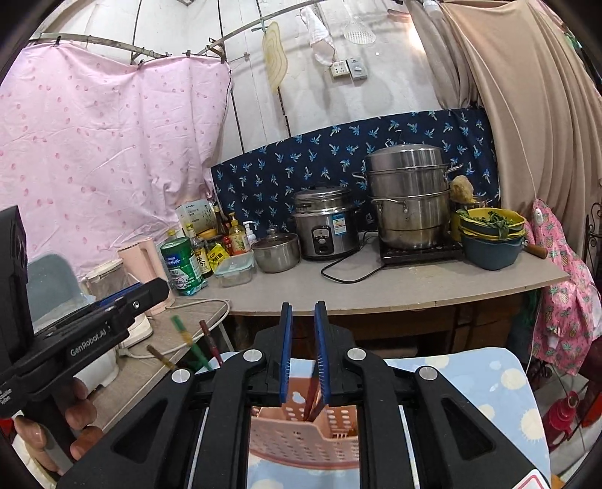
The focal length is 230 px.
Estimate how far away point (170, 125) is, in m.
0.85
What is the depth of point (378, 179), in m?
0.68
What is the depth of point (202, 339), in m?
0.61
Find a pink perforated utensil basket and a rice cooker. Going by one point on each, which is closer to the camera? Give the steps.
Pink perforated utensil basket: at (323, 444), depth: about 18.9 cm
Rice cooker: at (324, 211), depth: about 82.1 cm
Compare the depths: 18.9 < 82.1
Closer: pink perforated utensil basket
